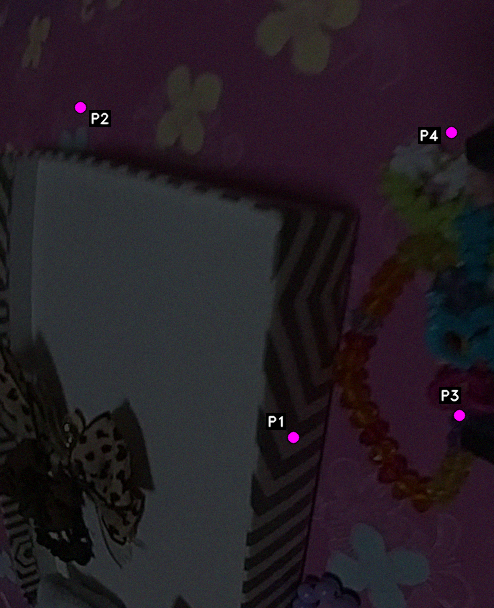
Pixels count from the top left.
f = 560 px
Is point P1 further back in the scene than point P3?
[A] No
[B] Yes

[B]

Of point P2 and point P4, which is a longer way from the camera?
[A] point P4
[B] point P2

[B]

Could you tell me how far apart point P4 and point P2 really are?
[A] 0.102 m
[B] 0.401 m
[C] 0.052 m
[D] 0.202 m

[D]

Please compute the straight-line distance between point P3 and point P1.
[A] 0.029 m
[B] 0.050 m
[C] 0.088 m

[B]

